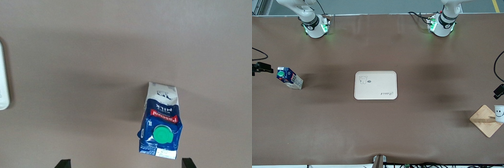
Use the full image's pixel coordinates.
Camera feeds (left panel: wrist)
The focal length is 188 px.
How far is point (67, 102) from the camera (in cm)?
54.8
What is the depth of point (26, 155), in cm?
62.8
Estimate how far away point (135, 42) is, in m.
0.477
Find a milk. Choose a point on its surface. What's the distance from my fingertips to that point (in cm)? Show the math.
Where the fingertips would meet: at (126, 161), depth ≈ 16.4 cm
Milk: at (160, 123), depth ≈ 34.0 cm
Forward = object depth − fingertip depth = 34.0 − 16.4 = 17.6 cm
Right of the fingertips ≈ 4.9 cm
Down from the fingertips ≈ -0.5 cm
Distance = √(forward² + right² + down²) = √(17.6² + 4.9² + (-0.5)²) = 18.3 cm
